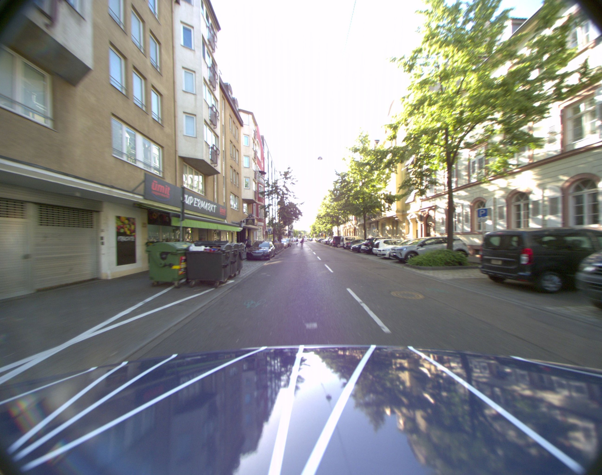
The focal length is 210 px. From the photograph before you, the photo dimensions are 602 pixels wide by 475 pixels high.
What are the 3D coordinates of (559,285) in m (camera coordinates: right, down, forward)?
(6.83, 1.22, 5.61)

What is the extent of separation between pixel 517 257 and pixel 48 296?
13.7 meters

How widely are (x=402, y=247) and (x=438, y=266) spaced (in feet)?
10.6

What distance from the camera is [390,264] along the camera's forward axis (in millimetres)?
13355

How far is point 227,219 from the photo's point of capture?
20.9 m

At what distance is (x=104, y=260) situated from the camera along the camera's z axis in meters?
8.02

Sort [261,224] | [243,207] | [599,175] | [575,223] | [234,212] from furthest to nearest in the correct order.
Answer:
[261,224], [243,207], [234,212], [575,223], [599,175]

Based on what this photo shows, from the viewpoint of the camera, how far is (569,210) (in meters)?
9.89

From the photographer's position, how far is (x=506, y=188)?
1272 centimetres

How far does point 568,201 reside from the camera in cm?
987

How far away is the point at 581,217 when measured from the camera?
10.7 m

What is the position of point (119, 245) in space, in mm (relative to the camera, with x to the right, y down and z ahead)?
(-7378, 237, 8539)

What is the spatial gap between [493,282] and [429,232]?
15.9 metres

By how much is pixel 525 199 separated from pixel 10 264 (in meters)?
21.4

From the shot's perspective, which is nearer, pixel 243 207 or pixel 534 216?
pixel 534 216

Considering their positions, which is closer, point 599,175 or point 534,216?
point 599,175

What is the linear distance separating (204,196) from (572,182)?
20947mm

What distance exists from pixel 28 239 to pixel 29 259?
57 cm

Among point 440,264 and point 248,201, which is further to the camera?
point 248,201

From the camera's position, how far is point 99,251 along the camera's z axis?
7992 millimetres

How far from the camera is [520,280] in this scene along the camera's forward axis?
19.4ft

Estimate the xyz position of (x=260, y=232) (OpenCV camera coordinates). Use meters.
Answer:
(-7.38, -1.29, 37.65)

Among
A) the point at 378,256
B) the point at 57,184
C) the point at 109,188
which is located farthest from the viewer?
the point at 378,256
